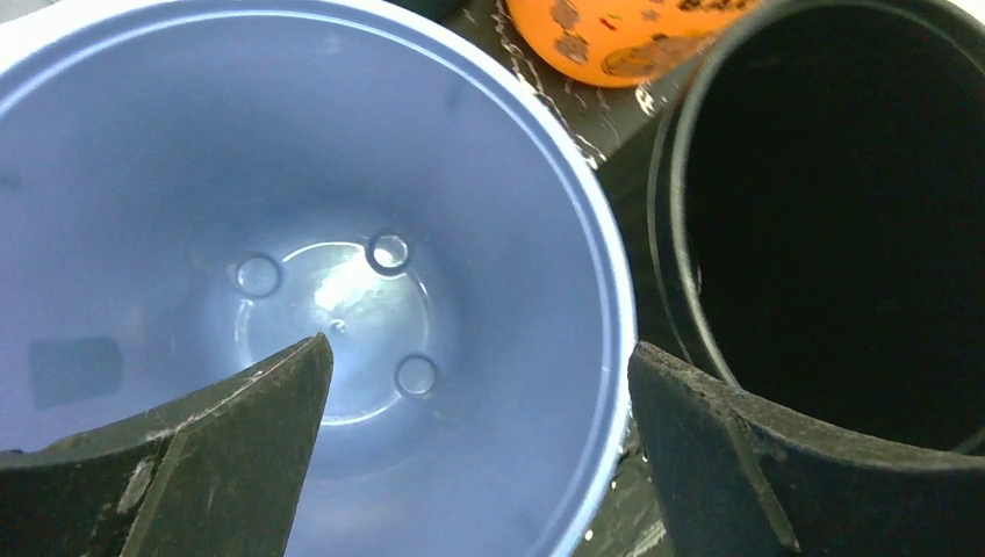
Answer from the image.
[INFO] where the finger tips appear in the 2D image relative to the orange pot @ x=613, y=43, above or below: below
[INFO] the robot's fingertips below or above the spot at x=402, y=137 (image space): below
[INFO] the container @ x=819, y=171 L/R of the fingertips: right
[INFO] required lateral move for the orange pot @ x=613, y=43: right
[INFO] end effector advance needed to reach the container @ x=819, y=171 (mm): 208
